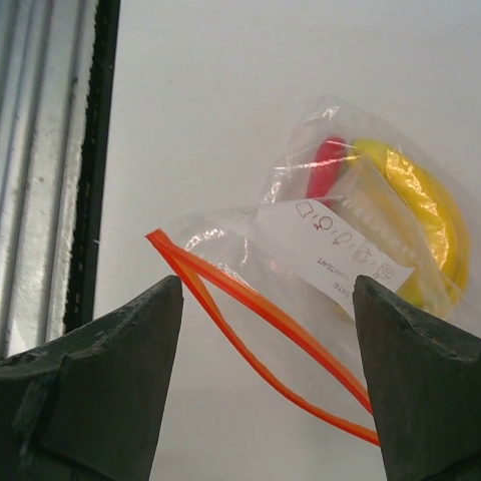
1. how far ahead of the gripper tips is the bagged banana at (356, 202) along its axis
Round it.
Estimated 12 cm.
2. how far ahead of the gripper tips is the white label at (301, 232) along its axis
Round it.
Estimated 9 cm.
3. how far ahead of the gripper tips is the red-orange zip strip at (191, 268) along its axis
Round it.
Estimated 6 cm.
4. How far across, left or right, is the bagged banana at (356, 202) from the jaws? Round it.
6 cm right or so.
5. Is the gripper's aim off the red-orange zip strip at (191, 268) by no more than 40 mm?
no
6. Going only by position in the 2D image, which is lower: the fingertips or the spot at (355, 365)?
The spot at (355, 365) is lower in the 2D image.
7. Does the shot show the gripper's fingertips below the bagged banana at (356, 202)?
Yes.
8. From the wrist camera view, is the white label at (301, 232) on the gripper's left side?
no
